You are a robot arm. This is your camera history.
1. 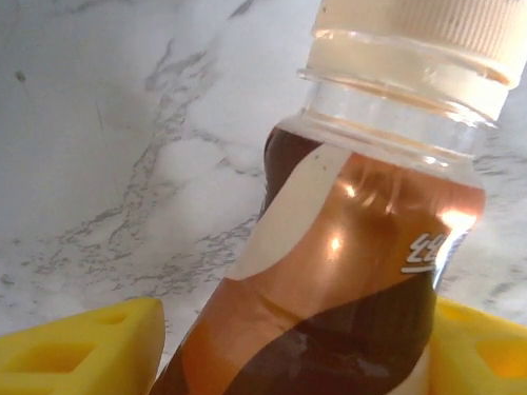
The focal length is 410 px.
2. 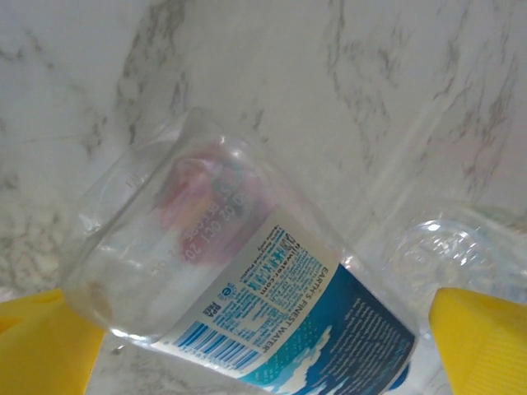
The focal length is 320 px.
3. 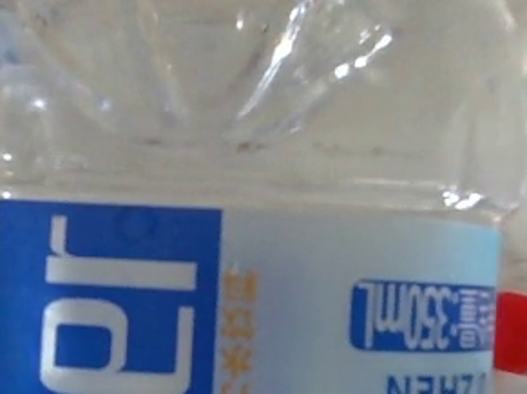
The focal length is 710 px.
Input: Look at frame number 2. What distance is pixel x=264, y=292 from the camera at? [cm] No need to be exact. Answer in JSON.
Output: {"result_cm": 8}
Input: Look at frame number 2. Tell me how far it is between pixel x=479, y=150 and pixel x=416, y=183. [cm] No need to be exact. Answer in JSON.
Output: {"result_cm": 5}
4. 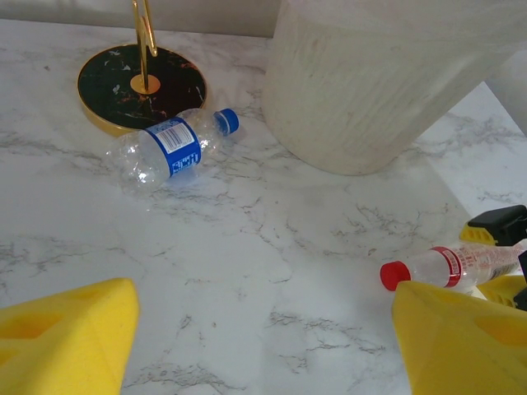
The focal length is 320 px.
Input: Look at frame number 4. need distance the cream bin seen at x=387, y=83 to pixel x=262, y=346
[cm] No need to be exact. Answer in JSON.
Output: {"result_cm": 27}
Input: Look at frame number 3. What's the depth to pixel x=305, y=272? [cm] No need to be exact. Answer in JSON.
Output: {"result_cm": 5}
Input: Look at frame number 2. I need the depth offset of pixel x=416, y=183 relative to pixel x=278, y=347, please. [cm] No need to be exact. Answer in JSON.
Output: {"result_cm": 9}
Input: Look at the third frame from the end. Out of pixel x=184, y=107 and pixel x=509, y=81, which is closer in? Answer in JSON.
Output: {"result": "pixel x=184, y=107"}
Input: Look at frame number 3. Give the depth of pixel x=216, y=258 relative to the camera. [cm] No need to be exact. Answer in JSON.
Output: {"result_cm": 5}
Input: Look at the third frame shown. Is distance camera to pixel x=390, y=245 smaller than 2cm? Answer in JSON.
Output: {"result": false}
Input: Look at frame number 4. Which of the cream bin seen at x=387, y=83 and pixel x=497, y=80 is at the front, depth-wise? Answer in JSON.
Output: {"result": "cream bin seen at x=387, y=83"}
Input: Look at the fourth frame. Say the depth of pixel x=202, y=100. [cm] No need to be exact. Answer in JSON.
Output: {"result_cm": 41}
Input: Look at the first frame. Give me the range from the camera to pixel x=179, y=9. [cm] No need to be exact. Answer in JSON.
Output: {"result_cm": 9}
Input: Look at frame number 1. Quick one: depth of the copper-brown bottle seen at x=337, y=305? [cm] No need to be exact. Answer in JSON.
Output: {"result_cm": 6}
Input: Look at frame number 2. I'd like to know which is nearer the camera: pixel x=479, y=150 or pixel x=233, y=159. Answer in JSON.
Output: {"result": "pixel x=233, y=159"}
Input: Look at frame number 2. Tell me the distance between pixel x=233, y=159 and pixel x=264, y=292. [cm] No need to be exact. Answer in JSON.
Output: {"result_cm": 5}
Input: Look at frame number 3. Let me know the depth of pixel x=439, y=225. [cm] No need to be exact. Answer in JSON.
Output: {"result_cm": 5}
